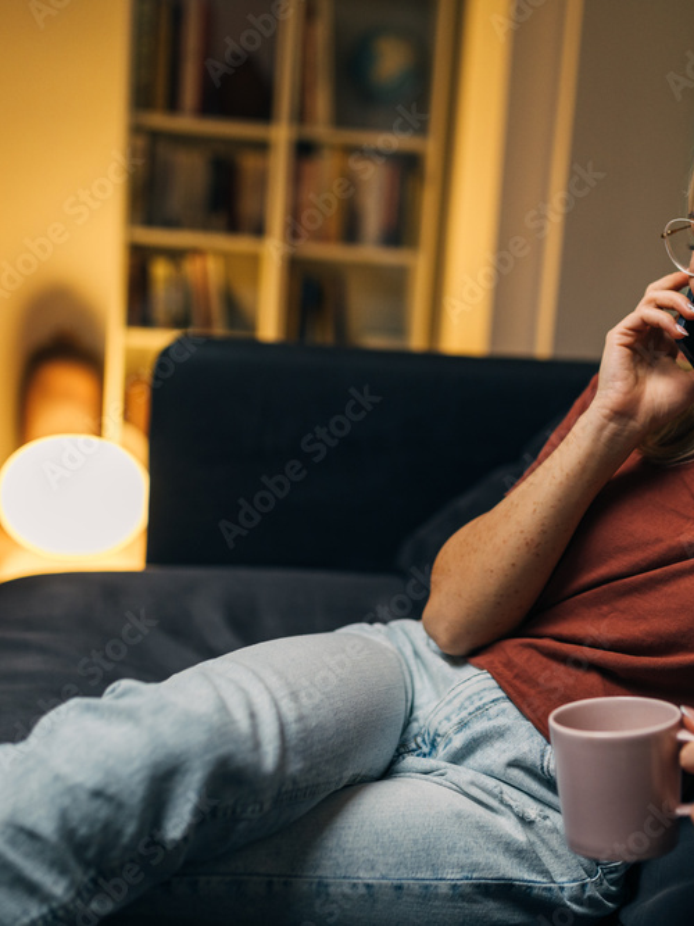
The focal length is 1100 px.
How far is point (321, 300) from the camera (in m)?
3.529
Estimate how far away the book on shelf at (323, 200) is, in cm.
345.5
